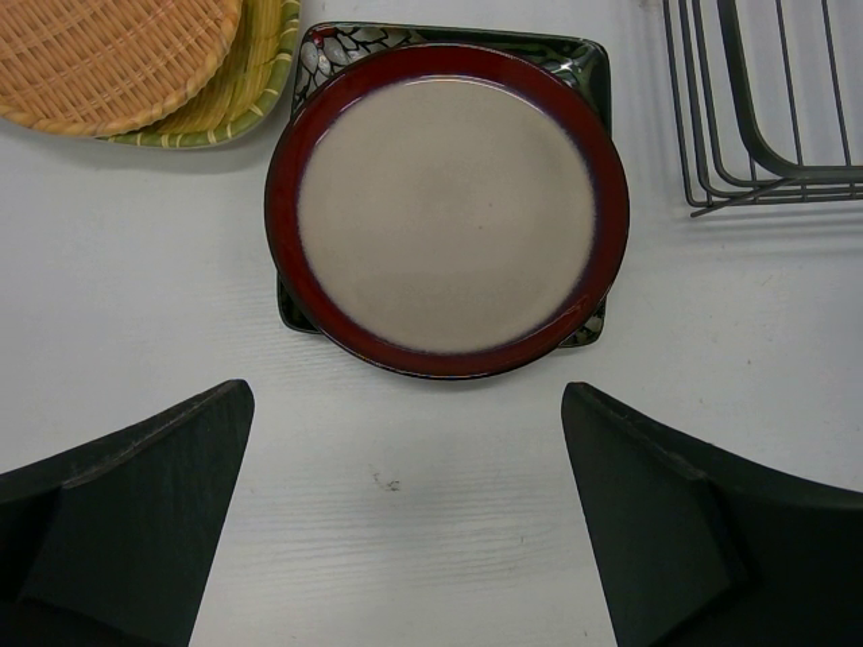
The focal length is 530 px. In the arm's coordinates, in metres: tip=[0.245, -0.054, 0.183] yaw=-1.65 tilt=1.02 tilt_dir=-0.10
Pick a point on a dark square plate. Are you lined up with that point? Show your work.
Dark square plate: pixel (580, 62)
Spot straight below the gripper: (408, 397)
Offset right in the image ≈ 0.102 m
Offset up in the image ≈ 0.201 m
Image right, in the arm's axes = (cos(yaw), sin(yaw)) = (cos(-1.65), sin(-1.65)) = (-0.079, -0.997)
Image up, in the arm's axes = (-sin(yaw), cos(yaw)) = (0.997, -0.079)
Move = offset right * image right + offset up * image up = 0.102 * (-0.079, -0.997) + 0.201 * (0.997, -0.079) = (0.192, -0.118) m
Target = tip + move = (0.245, -0.054) + (0.192, -0.118) = (0.437, -0.172) m
Length of the move = sqrt(0.192^2 + (-0.118)^2) = 0.225 m
Lined up (within 0.02 m)? 0.225 >= 0.02, so no
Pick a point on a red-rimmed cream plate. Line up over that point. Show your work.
Red-rimmed cream plate: pixel (447, 210)
Spot straight below the gripper: (408, 397)
Offset right in the image ≈ 0.022 m
Offset up in the image ≈ 0.108 m
Image right, in the arm's axes = (cos(yaw), sin(yaw)) = (cos(-1.65), sin(-1.65)) = (-0.079, -0.997)
Image up, in the arm's axes = (-sin(yaw), cos(yaw)) = (0.997, -0.079)
Move = offset right * image right + offset up * image up = 0.022 * (-0.079, -0.997) + 0.108 * (0.997, -0.079) = (0.106, -0.030) m
Target = tip + move = (0.245, -0.054) + (0.106, -0.030) = (0.351, -0.084) m
Length of the move = sqrt(0.106^2 + (-0.030)^2) = 0.110 m
Already lined up (within 0.02 m)? 0.110 >= 0.02, so no
